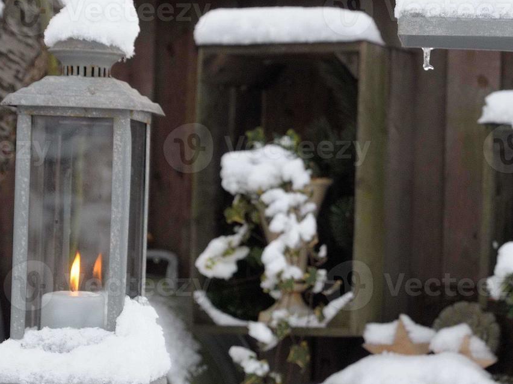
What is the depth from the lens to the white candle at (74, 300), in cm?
263.5
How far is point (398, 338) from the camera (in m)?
4.86
